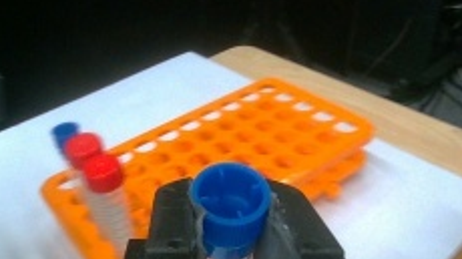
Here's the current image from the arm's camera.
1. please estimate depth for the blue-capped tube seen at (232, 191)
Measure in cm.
8.3
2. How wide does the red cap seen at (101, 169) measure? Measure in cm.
1.9
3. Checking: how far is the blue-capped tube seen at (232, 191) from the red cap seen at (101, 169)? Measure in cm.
14.3
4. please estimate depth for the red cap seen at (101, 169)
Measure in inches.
8.5
